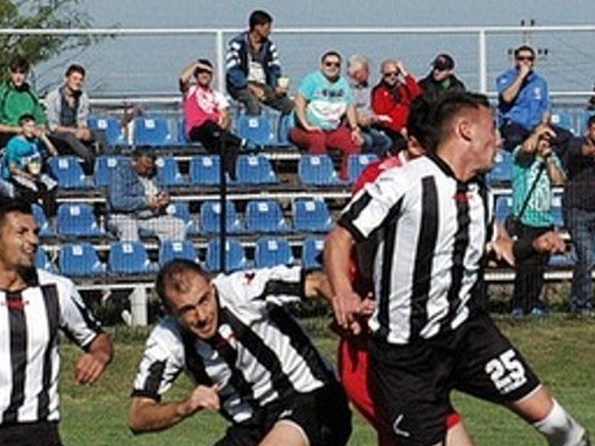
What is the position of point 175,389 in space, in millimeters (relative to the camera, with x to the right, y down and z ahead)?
(-987, 1353, 20174)

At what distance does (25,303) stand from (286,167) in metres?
16.2

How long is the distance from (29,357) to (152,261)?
14.1 m

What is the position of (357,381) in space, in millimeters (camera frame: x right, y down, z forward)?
(227, 594, 9240)

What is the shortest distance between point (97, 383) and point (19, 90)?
3.44 m

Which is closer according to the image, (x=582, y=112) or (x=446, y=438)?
(x=446, y=438)

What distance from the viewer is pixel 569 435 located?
31.0 feet

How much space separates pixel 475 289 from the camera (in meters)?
9.17

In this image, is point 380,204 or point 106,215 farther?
point 106,215

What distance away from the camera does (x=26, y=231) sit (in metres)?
9.09

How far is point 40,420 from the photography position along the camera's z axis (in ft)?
30.0

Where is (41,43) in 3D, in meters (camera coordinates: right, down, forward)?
(-5.27, -3.72, 50.95)

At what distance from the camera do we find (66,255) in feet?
74.7

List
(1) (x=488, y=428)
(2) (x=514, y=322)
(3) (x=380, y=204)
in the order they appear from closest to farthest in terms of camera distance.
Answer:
(3) (x=380, y=204) < (1) (x=488, y=428) < (2) (x=514, y=322)

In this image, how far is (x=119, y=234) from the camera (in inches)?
920

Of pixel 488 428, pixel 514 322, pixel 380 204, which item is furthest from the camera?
pixel 514 322

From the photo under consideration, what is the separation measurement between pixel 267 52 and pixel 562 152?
359 centimetres

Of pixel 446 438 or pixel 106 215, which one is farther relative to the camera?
pixel 106 215

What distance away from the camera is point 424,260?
8865 mm

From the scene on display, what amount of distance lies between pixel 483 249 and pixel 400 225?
37cm

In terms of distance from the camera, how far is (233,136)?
2446 centimetres

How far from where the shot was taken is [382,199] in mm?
8821

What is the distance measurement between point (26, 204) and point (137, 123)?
15833 mm
